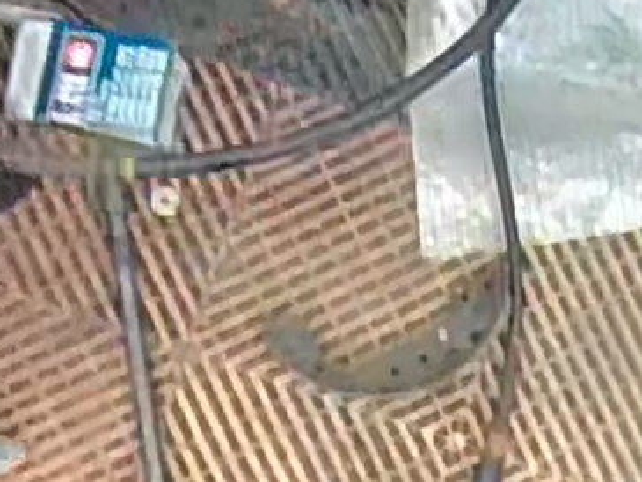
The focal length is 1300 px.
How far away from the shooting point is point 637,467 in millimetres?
939

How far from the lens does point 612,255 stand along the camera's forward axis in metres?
0.94

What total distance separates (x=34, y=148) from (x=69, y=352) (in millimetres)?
145

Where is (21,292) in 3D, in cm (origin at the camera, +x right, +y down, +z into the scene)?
(-20.7, 3.6, 94.5)

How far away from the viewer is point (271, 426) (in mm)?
940

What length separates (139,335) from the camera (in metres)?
0.93

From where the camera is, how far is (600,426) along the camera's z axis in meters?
0.94

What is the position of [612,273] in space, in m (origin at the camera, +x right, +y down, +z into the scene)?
(0.214, 0.024, 0.941)

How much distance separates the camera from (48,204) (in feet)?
3.09

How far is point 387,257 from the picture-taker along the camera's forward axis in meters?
0.94

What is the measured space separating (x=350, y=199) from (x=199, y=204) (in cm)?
10.8

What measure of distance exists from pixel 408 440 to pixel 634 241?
0.22 meters

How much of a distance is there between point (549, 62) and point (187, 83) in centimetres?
26.0

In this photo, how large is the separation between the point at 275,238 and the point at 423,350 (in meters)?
0.13

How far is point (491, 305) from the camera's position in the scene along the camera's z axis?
0.93m

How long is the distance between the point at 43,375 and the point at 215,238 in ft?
0.50

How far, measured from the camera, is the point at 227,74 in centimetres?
94.6

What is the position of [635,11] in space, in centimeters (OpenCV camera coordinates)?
(20.8, -15.2, 84.4)
